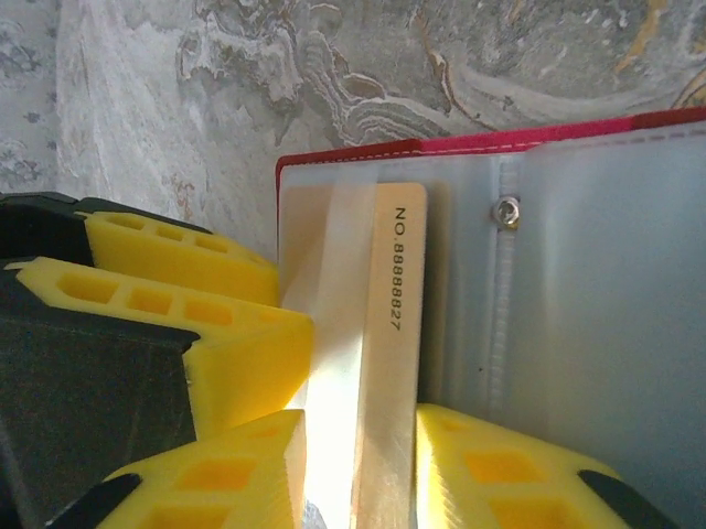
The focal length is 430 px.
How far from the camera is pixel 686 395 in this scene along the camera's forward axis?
6.2 centimetres

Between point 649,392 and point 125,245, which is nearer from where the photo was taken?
point 649,392

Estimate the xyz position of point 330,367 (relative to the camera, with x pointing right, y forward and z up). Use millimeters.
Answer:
(-6, 104, -25)

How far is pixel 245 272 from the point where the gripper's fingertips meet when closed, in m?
0.060

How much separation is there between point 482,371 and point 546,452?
0.019 metres

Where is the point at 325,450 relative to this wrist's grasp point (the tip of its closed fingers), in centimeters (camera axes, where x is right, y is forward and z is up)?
(-0.8, 1.3, -1.1)

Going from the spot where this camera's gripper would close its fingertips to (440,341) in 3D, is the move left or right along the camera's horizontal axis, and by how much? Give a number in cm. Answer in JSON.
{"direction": "right", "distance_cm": 1.7}

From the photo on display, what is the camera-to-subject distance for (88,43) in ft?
1.041

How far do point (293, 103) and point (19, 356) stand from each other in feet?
0.334

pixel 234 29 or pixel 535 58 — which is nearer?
pixel 535 58

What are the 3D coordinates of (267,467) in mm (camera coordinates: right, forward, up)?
(-14, 67, -32)

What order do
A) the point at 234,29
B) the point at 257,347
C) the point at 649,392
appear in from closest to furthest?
the point at 649,392 → the point at 257,347 → the point at 234,29

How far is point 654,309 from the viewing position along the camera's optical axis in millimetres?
64

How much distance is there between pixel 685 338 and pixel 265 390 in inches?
3.09

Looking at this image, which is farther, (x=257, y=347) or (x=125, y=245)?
(x=125, y=245)

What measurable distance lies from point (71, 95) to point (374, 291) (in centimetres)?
40.7

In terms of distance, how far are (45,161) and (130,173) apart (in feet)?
1.005

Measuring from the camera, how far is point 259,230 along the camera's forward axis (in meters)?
0.158

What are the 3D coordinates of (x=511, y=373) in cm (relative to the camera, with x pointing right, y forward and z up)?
(2.9, 8.0, -2.0)

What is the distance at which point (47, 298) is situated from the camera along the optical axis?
0.249ft

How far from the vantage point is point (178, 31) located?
0.200 m

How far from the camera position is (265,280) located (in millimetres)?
132

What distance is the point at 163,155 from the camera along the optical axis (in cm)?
22.3

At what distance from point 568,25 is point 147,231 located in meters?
0.116

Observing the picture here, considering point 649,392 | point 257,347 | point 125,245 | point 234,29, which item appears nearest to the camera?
point 649,392

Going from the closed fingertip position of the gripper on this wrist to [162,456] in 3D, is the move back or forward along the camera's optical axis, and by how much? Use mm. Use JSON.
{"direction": "back", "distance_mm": 23}

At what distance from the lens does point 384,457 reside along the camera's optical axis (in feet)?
0.296
